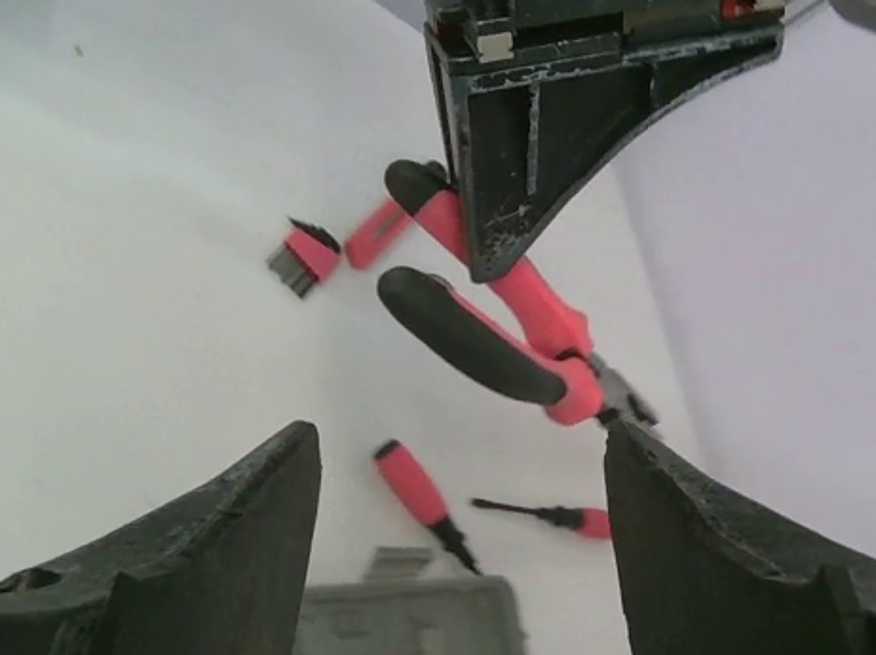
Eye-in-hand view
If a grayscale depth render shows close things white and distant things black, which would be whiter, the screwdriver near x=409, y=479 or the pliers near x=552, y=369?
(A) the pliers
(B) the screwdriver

(A)

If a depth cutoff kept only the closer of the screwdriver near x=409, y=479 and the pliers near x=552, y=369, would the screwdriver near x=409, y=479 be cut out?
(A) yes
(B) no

(A)

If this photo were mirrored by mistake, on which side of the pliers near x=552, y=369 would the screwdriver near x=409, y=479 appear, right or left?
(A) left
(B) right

(B)

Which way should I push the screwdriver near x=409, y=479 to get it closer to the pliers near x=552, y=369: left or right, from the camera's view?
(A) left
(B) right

(B)

